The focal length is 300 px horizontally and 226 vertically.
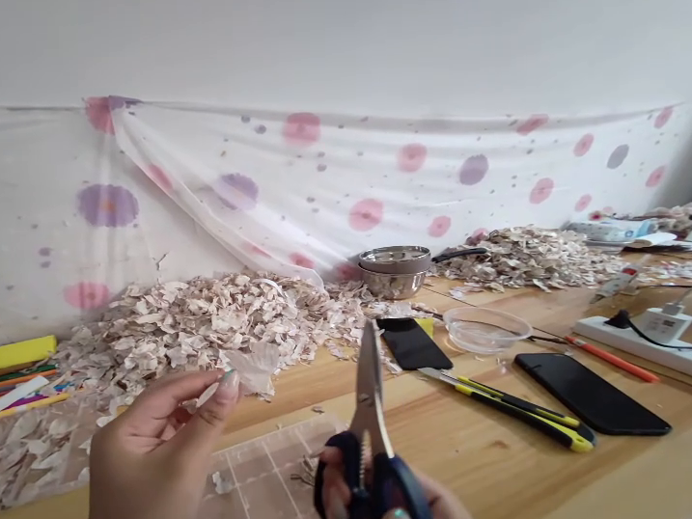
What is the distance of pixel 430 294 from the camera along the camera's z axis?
0.783m

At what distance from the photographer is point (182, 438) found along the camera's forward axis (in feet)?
0.410

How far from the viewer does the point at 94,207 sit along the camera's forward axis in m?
0.423

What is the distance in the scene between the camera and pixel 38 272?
0.405 m

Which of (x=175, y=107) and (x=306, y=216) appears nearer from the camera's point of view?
(x=175, y=107)

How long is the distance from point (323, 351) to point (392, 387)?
129 mm

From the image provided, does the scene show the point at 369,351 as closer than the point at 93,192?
Yes

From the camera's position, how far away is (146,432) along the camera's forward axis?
0.124 metres

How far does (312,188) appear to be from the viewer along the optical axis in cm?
64.5

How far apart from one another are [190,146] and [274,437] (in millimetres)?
575

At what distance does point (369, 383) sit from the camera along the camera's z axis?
18.1 cm

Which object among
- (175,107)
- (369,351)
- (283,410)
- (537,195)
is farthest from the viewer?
(537,195)

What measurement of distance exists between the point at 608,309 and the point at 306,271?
612 mm

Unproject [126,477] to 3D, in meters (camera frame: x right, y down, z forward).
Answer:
(-0.097, 0.131, 0.104)

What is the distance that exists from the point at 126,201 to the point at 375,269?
53.2 cm

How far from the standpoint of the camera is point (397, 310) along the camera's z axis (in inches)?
25.62

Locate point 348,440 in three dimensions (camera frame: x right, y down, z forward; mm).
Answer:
(2, 148, 179)

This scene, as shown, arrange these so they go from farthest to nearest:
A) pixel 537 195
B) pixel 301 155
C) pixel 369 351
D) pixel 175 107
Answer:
pixel 537 195 > pixel 301 155 > pixel 175 107 > pixel 369 351

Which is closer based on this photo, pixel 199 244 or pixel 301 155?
pixel 199 244

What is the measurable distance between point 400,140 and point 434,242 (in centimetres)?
37.0

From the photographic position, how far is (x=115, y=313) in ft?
1.539

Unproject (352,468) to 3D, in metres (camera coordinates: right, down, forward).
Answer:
(0.005, 0.167, 0.173)

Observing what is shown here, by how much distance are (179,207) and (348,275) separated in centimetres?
45.3
